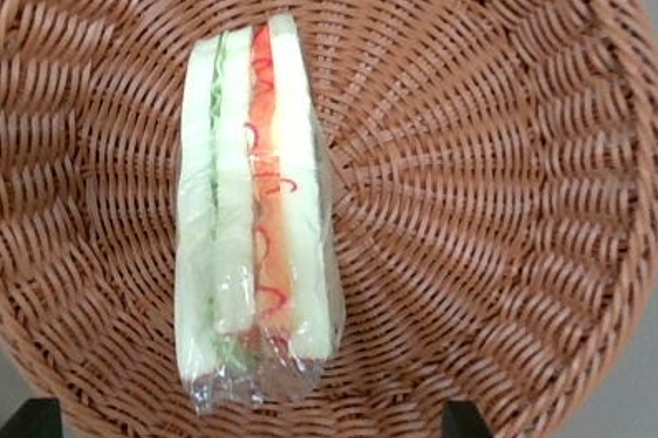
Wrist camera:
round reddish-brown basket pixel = (516, 47)
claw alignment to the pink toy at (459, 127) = Not in the image.
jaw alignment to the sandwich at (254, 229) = 4mm left and 35mm up.
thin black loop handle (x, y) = Not found.
